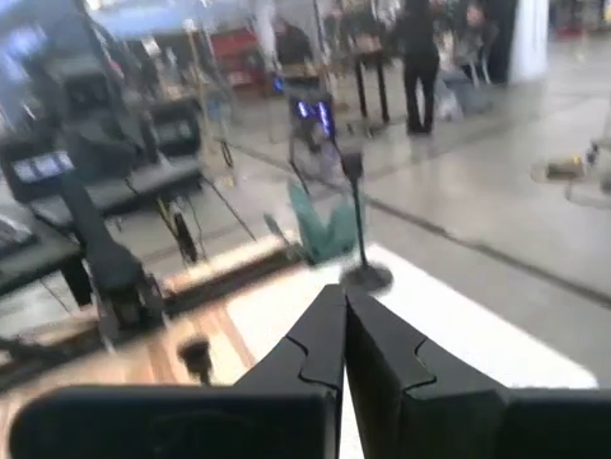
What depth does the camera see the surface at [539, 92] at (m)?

5.26 metres

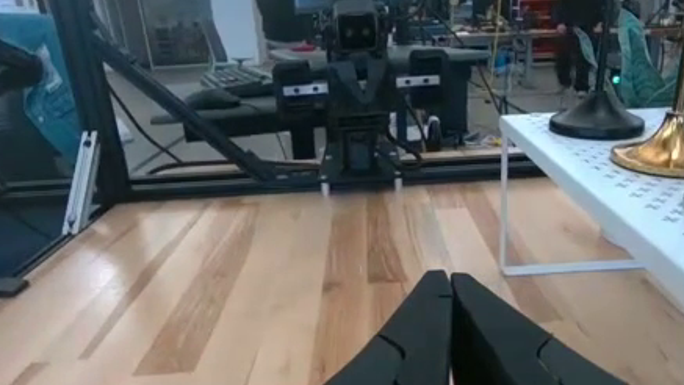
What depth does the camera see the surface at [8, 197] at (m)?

0.79 metres

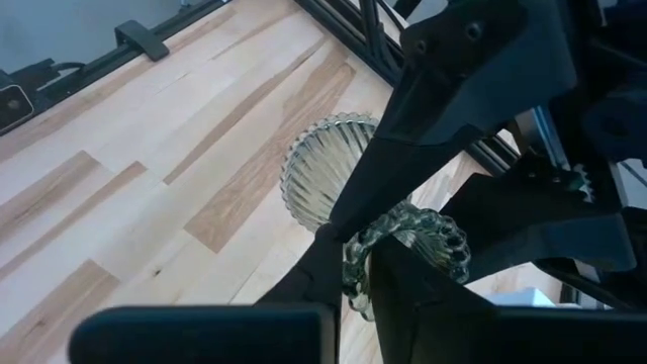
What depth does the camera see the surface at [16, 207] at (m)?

0.30 metres

